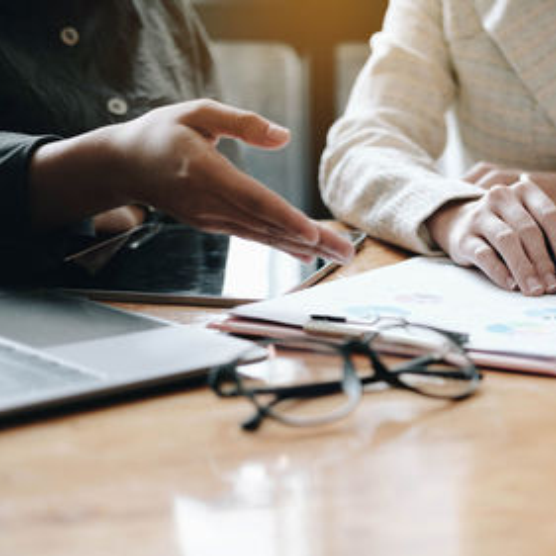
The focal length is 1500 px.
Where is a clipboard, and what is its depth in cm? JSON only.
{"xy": [475, 313], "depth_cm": 96.9}
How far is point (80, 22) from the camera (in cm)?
133.2
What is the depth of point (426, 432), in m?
0.793
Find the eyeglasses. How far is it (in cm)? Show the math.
Location: (349, 372)
Endpoints: (214, 392), (467, 357)
Span in pixels = sqrt((467 - 214)^2 + (392 - 357)^2) = 255 px
Physical span: about 14.6 cm
Depth = focal length * physical span / span in pixels = 1500 * 14.6 / 255 = 85.9 cm
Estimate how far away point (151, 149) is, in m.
0.986
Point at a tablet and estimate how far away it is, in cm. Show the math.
Location: (186, 270)
Endpoints: (68, 266), (357, 246)
Span in pixels = sqrt((357 - 68)^2 + (266 - 246)^2) = 290 px
Physical span: about 21.4 cm
Depth = focal length * physical span / span in pixels = 1500 * 21.4 / 290 = 110.7 cm
